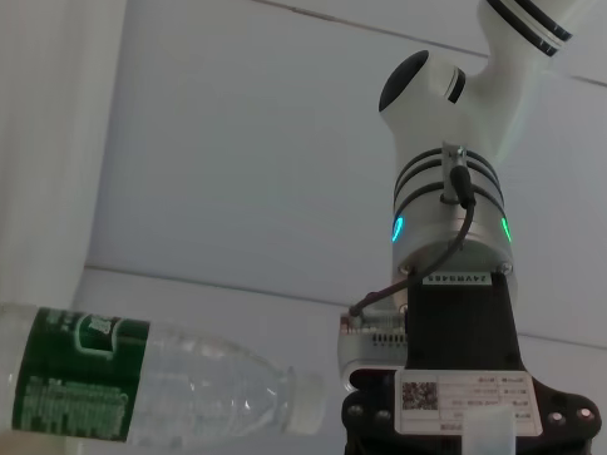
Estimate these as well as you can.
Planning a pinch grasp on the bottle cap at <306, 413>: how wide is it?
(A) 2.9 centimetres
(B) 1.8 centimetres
B
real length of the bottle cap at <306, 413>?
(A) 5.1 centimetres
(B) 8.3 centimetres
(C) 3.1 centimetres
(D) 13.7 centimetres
C
